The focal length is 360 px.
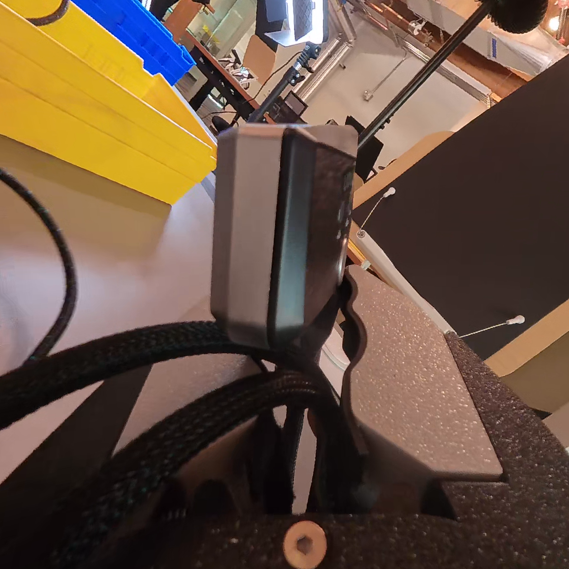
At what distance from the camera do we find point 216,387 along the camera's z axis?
7.9 centimetres

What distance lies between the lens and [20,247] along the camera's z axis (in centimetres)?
27.2

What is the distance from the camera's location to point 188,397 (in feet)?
0.25

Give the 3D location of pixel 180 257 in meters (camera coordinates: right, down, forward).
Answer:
(-0.118, -0.031, 0.437)

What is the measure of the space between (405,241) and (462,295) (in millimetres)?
110

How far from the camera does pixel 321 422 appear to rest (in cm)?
8.2

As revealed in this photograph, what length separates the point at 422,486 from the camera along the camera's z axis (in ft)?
0.20

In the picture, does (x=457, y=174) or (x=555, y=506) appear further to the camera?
(x=457, y=174)

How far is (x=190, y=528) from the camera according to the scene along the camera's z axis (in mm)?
52

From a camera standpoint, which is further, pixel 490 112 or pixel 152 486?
pixel 490 112

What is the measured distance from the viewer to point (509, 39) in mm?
2932

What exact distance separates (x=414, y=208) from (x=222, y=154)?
517 millimetres

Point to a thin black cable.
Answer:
(71,277)

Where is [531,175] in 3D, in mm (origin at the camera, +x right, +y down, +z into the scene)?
(352, -154, 493)

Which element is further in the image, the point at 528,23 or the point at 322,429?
the point at 528,23

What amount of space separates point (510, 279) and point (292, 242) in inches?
19.41

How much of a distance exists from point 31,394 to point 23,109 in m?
0.38

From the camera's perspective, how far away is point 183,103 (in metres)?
0.56
